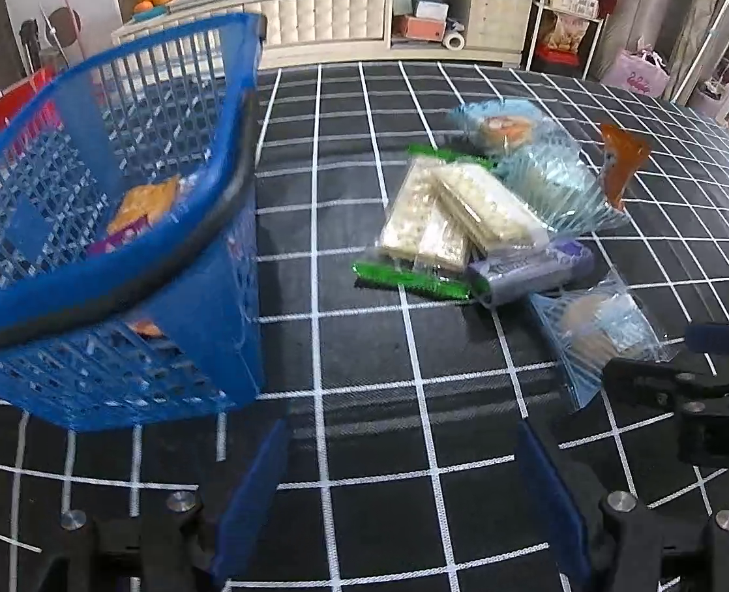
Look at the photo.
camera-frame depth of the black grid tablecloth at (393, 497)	0.16 m
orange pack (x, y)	(621, 165)
